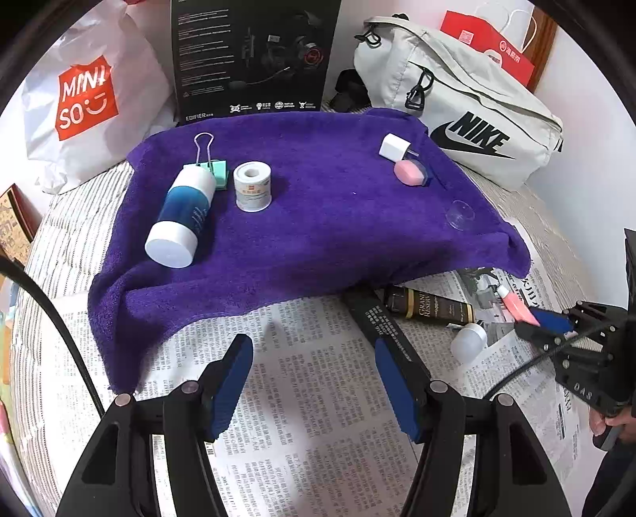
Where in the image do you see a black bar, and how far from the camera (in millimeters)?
(382,318), 148 millimeters

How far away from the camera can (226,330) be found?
14.4 centimetres

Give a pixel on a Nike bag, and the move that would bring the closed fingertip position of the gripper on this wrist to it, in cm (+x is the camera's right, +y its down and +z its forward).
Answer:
[457,103], offset (19.0, -26.2, 9.0)

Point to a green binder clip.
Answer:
(211, 167)

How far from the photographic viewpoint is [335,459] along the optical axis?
0.11 m

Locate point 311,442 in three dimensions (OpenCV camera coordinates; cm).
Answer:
(-0.2, 9.4, 11.5)

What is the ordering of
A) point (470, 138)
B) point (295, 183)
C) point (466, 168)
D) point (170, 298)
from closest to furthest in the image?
point (170, 298), point (295, 183), point (470, 138), point (466, 168)

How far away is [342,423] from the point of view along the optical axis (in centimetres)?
12.3

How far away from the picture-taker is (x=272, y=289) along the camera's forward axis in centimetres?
13.2

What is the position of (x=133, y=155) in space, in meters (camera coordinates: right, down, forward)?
(-0.193, -0.129, 0.184)

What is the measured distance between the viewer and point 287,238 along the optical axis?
17.9cm

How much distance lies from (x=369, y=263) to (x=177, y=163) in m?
0.21

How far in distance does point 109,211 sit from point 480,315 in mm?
370

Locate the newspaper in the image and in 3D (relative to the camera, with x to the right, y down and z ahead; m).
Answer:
(302, 398), at (-0.007, 0.071, 0.129)

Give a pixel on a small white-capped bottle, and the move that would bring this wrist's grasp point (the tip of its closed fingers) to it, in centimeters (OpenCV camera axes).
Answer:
[469, 342], offset (10.5, 1.0, 0.6)

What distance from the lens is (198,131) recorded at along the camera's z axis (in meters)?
0.21

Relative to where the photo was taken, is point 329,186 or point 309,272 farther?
point 329,186

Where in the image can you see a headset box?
[254,56]

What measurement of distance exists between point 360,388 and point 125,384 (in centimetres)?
14.3

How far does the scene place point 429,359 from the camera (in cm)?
14.9

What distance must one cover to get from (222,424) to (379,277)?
0.407ft

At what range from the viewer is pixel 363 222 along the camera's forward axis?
7.78 inches
